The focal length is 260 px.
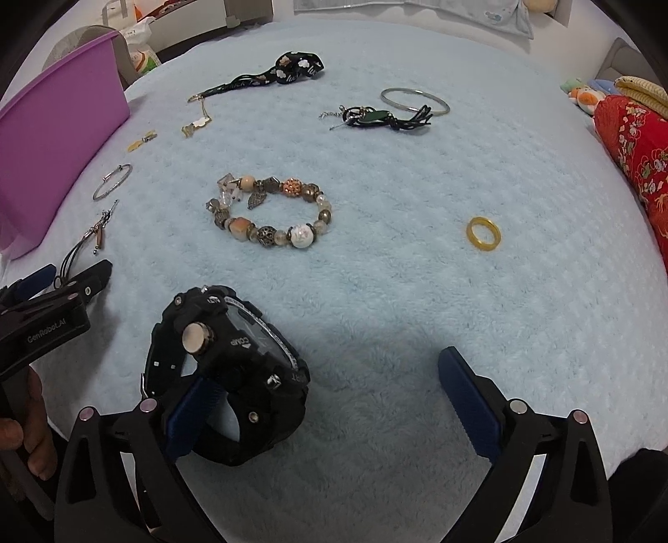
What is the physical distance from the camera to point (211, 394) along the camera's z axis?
0.09 m

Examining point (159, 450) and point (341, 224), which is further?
point (341, 224)

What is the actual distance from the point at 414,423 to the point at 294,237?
10.1 centimetres

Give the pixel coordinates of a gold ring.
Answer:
[483, 234]

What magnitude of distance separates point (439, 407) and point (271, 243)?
0.11 m

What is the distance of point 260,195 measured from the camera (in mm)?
144

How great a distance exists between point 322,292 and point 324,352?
0.090 ft

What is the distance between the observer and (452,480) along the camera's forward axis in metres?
0.08

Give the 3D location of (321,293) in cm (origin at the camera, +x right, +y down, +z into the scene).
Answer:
(-0.6, 0.4, 11.6)

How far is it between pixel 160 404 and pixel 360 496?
0.08m

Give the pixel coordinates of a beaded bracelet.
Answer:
(269, 213)

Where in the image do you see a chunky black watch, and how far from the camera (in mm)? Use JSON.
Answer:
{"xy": [226, 372], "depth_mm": 63}

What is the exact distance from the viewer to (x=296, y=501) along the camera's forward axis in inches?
3.04

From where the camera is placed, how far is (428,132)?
17.8 centimetres

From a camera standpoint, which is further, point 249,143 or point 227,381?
point 249,143

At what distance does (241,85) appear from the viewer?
235mm

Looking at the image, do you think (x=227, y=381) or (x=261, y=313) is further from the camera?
(x=261, y=313)

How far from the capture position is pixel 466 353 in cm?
10.2

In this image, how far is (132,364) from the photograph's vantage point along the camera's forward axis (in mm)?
99

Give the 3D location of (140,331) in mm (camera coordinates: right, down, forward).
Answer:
(-104, 25, 106)
